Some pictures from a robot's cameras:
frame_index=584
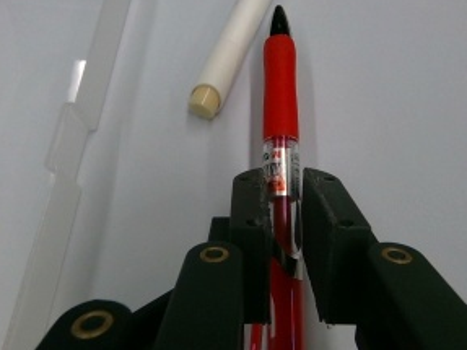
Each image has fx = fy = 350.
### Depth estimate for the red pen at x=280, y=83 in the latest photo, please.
approximately 4.1 inches

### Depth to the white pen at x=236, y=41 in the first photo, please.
approximately 5.3 inches

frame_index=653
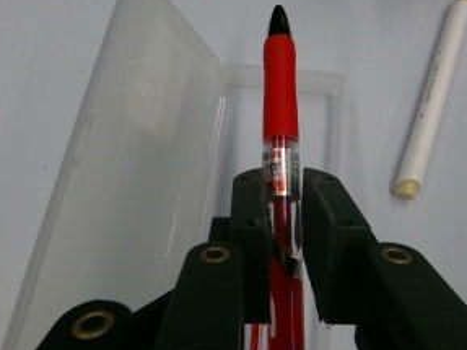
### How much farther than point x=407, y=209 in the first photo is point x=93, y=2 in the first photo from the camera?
approximately 1.3 inches

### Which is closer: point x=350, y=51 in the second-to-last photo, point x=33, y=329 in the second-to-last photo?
point x=33, y=329 in the second-to-last photo

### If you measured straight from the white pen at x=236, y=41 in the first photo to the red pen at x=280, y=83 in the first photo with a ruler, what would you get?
approximately 1.6 inches

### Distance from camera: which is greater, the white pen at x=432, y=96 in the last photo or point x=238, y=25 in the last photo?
point x=238, y=25 in the last photo

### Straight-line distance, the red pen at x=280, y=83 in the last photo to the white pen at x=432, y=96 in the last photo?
approximately 5.6 inches

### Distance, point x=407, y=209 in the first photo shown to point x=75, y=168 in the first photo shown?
approximately 4.7 inches

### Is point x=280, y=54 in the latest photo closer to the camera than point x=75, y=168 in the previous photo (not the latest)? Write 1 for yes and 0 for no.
1

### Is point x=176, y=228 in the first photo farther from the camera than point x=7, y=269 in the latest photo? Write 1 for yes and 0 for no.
0

